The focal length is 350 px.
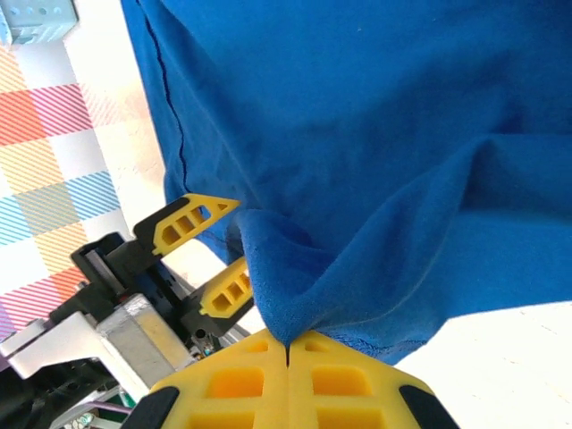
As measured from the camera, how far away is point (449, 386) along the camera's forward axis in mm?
176

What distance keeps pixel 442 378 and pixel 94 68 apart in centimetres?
56.6

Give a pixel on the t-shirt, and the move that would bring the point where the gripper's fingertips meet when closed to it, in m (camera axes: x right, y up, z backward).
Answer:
(375, 116), offset (0.039, 0.078, -0.058)

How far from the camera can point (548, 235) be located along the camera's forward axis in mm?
110

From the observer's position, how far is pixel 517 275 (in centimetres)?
12.4

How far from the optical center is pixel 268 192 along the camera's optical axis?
0.744ft

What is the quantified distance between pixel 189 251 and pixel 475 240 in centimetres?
36.6

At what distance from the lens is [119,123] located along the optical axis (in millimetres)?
500

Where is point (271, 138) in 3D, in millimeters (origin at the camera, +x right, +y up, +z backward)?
(-6, 47, -214)

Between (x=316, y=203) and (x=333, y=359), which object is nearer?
(x=333, y=359)

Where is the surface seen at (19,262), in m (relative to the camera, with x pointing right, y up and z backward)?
(-0.502, -0.089, -0.665)

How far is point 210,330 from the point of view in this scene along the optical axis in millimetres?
219

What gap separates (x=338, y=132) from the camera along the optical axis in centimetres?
17.1

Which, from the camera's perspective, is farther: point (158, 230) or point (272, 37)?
point (158, 230)

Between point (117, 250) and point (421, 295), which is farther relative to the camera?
point (117, 250)

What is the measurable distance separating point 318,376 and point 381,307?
4.7 centimetres

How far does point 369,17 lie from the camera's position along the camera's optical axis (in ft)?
0.455

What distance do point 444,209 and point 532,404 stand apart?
99 mm
